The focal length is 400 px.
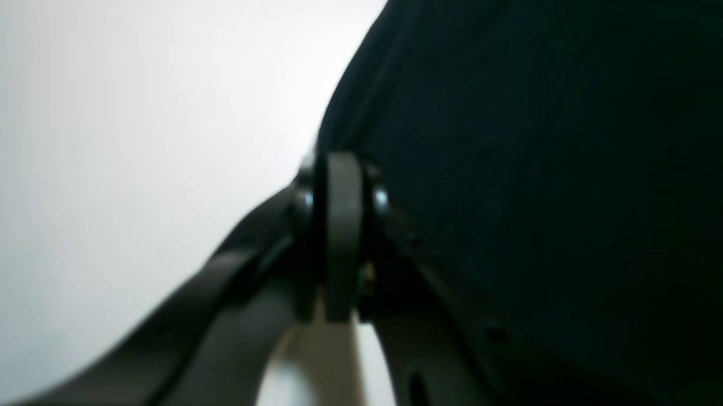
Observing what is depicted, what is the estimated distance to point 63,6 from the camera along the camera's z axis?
0.16 metres

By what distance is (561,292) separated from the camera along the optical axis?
181mm

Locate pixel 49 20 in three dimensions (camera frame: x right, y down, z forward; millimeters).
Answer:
(-137, -80, 163)

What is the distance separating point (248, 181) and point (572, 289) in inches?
5.92

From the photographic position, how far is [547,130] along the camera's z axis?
18.3 centimetres

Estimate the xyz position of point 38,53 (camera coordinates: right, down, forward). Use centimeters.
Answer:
(-14.1, -6.5, 16.1)

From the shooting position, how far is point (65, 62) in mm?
163

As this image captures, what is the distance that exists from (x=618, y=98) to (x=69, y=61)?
244 mm

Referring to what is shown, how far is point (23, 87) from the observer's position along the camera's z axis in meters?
0.16

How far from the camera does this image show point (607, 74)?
18.7 centimetres

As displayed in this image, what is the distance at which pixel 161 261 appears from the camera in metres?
0.17

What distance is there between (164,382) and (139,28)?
0.17 m

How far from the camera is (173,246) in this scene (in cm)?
16.8

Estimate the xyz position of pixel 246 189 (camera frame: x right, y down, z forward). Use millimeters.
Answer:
(-52, -6, 175)

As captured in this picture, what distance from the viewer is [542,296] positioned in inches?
7.13
